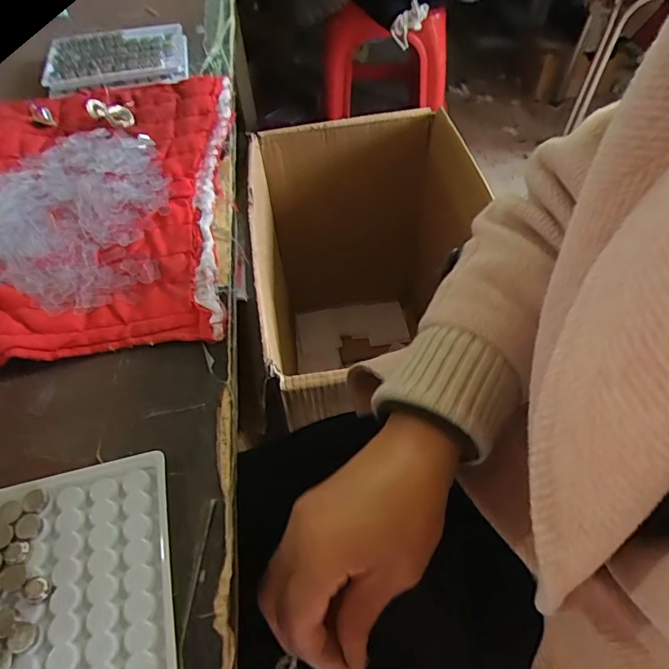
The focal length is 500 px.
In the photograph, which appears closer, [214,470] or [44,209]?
[214,470]

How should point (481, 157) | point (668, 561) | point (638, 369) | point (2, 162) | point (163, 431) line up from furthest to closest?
point (481, 157) > point (2, 162) > point (163, 431) > point (668, 561) > point (638, 369)

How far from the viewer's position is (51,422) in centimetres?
27.6

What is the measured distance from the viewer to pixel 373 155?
2.942 ft

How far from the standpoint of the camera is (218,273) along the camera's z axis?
33.6 cm

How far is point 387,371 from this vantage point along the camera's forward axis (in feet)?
1.232

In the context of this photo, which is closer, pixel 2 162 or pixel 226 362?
pixel 226 362

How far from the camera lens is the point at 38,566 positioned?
23.0cm

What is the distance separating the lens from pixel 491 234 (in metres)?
0.330

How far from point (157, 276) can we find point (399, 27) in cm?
102.3

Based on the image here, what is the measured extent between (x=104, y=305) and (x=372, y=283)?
91.2cm

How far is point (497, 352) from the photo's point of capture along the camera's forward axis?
0.285m

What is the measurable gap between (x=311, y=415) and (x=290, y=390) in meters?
0.036

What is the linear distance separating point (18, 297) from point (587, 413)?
13.06 inches

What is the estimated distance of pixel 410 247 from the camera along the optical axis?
1.158m

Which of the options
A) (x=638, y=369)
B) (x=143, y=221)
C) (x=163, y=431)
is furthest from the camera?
(x=143, y=221)

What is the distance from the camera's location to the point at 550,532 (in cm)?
17.8

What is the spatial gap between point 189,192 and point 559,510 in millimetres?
327

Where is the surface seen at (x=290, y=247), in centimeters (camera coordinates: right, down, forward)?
(-9.3, -18.3, 104.9)

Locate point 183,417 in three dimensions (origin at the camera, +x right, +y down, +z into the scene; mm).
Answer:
(-84, 46, 276)

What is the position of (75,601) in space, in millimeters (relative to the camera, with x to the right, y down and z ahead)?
(-115, 118, 221)

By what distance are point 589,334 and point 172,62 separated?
484 millimetres

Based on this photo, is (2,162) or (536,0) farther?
(536,0)
